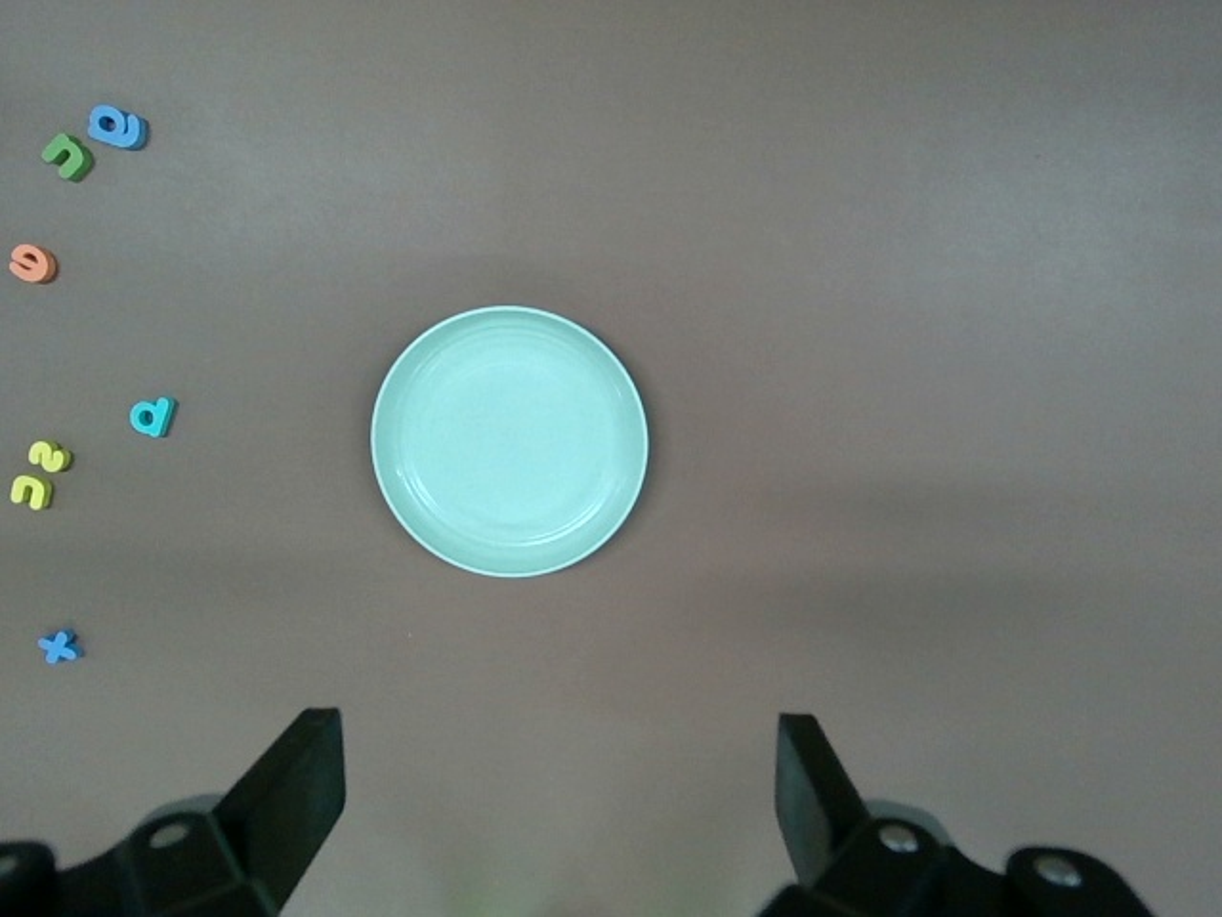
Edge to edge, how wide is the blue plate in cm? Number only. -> 20.0
